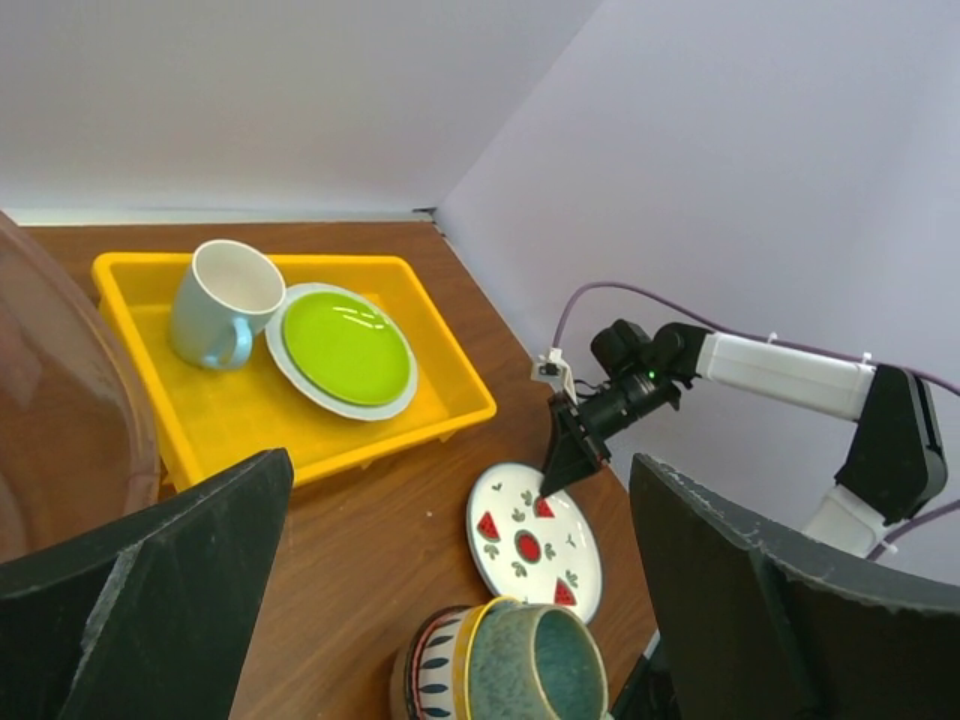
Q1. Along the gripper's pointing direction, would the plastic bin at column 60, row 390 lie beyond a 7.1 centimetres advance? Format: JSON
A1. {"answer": true}

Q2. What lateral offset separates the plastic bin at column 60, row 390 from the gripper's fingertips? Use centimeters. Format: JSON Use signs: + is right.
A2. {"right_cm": -25.8}

